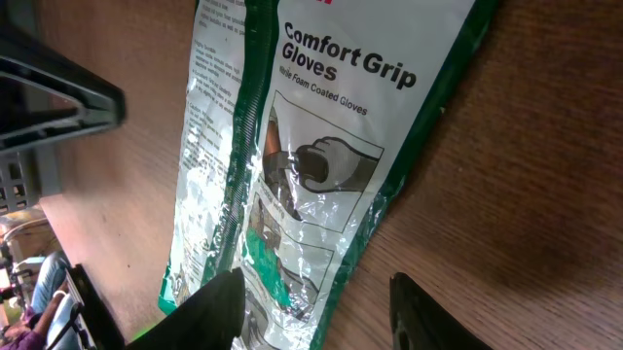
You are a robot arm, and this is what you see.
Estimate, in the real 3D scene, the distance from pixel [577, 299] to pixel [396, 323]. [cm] About 4.7cm apart.
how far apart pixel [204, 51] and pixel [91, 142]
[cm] Roughly 28.2cm.
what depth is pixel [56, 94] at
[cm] The depth is 13.0cm.
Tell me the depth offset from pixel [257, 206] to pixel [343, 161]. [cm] -3.8cm.
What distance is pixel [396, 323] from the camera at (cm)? Maybe 8.6cm.
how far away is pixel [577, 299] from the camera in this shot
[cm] Estimated at 8.2cm.
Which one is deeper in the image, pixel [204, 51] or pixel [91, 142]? Farther: pixel [91, 142]
